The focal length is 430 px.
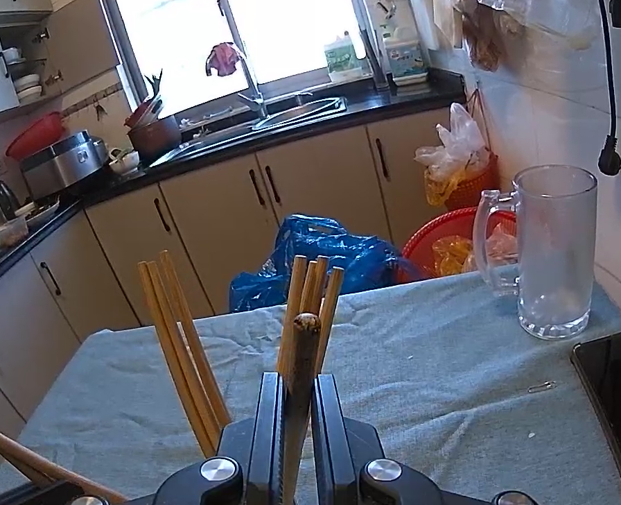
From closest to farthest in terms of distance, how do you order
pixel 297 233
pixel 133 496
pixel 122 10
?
pixel 133 496 < pixel 297 233 < pixel 122 10

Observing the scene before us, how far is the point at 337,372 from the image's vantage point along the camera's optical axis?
40.7 cm

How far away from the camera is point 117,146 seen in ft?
6.176

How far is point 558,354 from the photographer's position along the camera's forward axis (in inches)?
13.39

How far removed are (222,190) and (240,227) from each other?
5.80 inches

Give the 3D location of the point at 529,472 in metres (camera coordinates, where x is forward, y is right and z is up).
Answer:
(0.251, 0.162, -0.157)

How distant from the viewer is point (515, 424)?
0.962ft

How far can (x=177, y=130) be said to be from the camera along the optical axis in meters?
1.774

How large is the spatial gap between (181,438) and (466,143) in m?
0.969

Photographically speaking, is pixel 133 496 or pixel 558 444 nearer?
pixel 558 444

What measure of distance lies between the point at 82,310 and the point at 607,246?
5.041 ft

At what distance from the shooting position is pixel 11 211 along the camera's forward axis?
1480 mm

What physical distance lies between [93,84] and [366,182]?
1.410 metres

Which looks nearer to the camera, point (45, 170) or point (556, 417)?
point (556, 417)

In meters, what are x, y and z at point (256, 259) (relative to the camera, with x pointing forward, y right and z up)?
(1.522, -0.193, -0.026)

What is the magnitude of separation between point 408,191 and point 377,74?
58.3 cm

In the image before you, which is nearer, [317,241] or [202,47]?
[317,241]

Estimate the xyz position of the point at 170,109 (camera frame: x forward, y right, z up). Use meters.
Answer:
(1.862, -0.656, 0.682)

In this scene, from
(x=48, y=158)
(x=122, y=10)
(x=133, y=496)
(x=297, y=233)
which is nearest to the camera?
(x=133, y=496)

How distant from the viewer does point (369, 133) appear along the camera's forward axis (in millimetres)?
1302

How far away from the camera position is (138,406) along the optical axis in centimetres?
42.5

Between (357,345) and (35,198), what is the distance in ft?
5.108

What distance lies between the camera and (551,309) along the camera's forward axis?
357 millimetres
